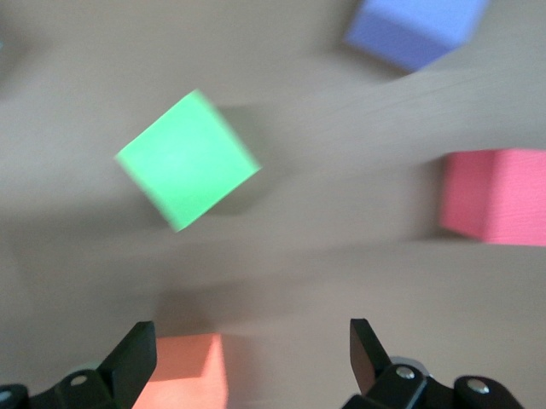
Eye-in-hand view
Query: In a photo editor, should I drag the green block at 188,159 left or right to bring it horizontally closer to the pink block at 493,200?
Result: right
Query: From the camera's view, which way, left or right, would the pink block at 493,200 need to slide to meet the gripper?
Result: left
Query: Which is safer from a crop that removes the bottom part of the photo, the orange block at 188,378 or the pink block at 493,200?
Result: the pink block
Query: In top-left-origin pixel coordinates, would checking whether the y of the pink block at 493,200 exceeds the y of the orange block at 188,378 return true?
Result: no
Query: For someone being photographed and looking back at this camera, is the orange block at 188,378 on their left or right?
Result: right
